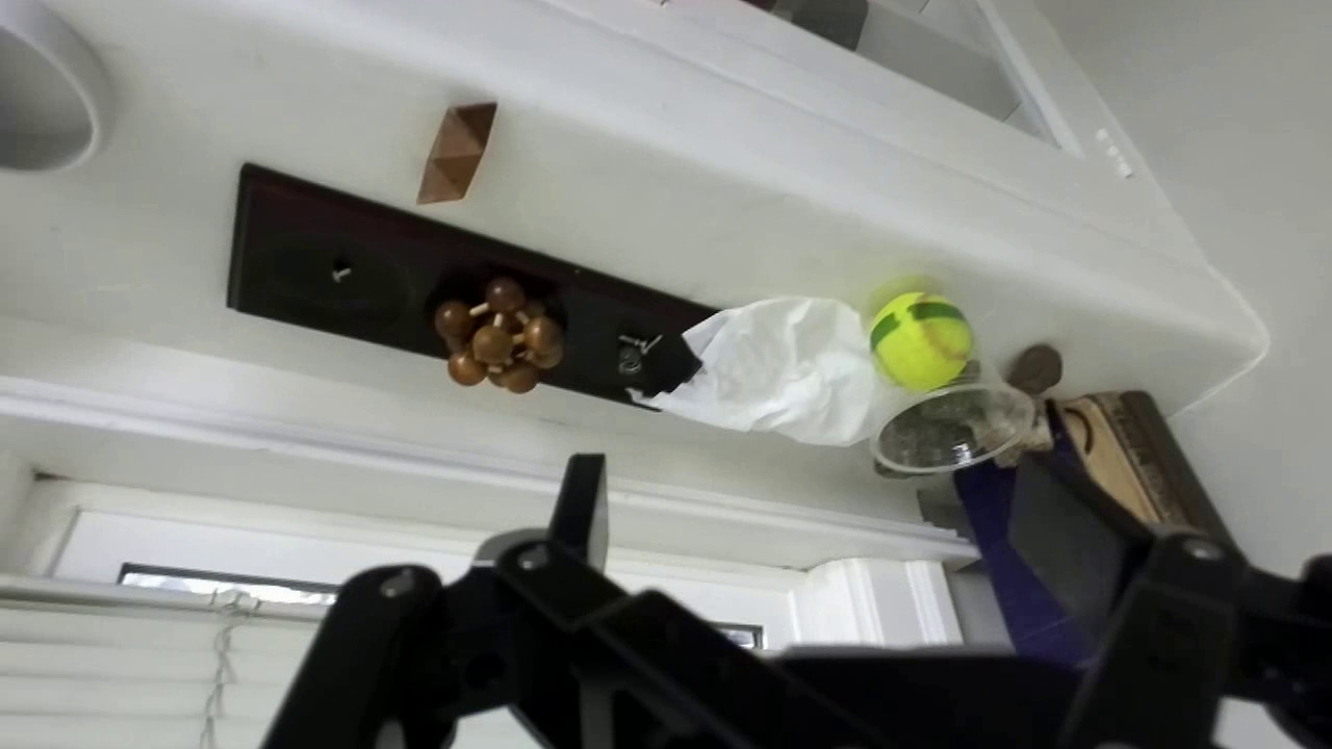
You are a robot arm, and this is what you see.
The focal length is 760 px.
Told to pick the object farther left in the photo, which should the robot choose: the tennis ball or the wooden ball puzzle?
the wooden ball puzzle

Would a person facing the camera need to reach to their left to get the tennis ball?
yes

